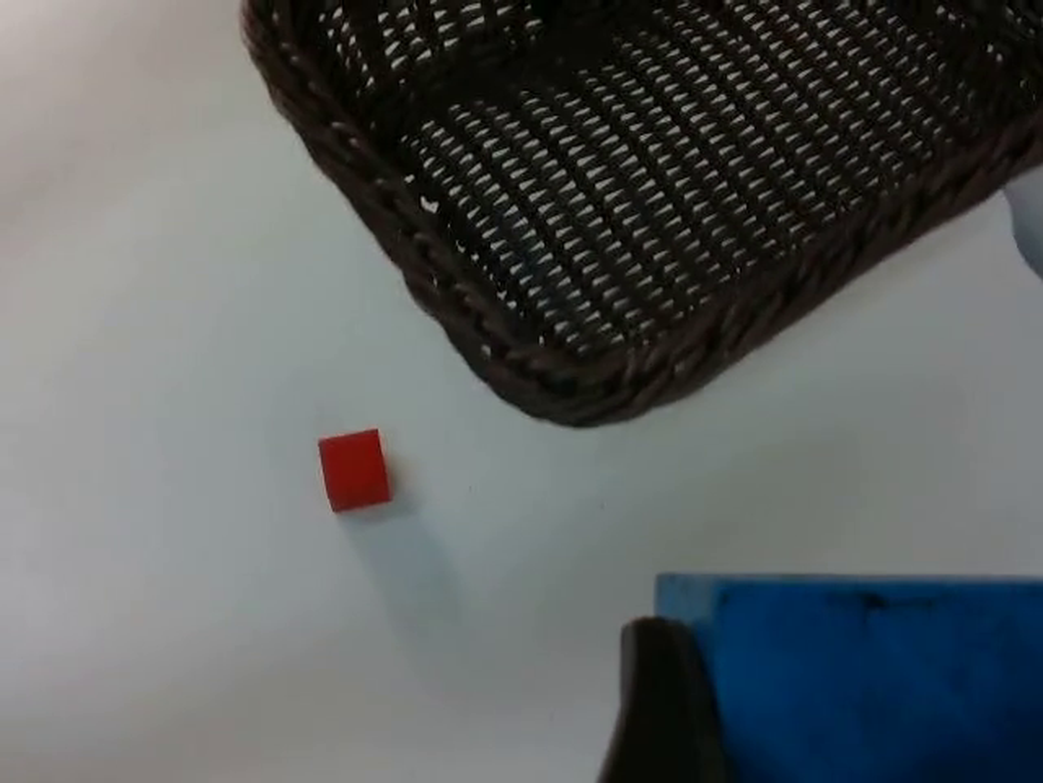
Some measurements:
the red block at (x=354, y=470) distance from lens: 47.3 centimetres.
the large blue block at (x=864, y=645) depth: 9.4 centimetres.
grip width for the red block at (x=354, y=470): 3.0 centimetres.
